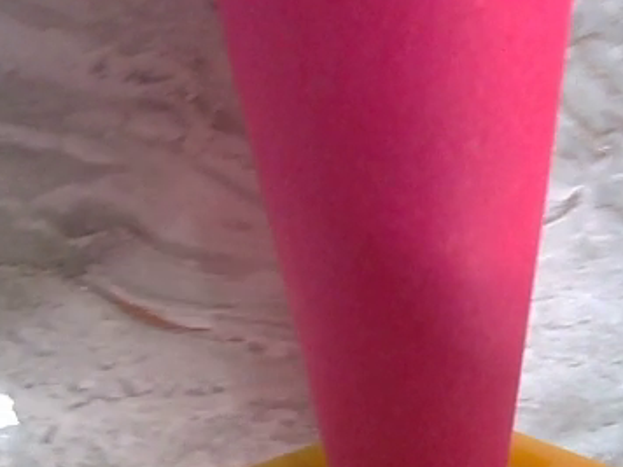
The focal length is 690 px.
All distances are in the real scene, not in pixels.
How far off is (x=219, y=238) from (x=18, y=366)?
0.04 m

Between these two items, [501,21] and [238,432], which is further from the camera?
[238,432]

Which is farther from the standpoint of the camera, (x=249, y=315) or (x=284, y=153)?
(x=249, y=315)

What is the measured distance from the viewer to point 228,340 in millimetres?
145

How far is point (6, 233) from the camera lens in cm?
11.4

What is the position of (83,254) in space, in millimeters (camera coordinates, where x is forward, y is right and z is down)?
(123, -38, 3)

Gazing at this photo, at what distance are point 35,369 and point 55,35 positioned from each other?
0.06 m

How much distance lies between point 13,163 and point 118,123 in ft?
0.06

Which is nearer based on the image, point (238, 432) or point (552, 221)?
point (238, 432)

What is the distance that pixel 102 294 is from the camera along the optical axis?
0.13 metres

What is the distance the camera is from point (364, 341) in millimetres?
42

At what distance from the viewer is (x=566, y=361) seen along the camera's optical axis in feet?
0.78

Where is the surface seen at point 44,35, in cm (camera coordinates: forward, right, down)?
(11.0, -4.0, -3.0)

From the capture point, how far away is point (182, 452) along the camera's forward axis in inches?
5.72

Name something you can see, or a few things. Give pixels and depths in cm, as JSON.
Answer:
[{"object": "grey marbled tabletop", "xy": [25, 306], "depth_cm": 11.9}]

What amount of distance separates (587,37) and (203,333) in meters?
0.14

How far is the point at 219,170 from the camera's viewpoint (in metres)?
0.13

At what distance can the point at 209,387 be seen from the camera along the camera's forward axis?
14.5 cm
